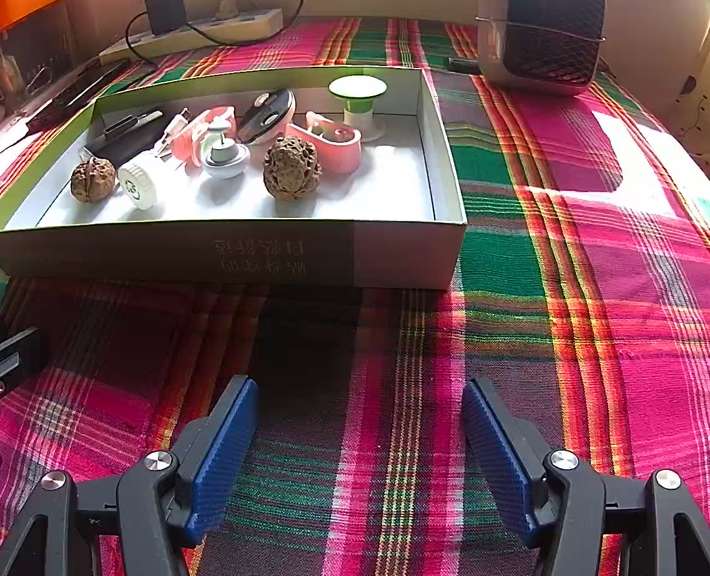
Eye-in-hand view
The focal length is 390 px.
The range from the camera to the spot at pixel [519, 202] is 185 millimeters.
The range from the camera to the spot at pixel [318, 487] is 106 millimeters.
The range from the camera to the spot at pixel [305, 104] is 228 millimeters.
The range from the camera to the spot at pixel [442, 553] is 92 millimeters.
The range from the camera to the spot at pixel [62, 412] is 115 millimeters.
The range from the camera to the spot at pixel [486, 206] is 183 millimeters.
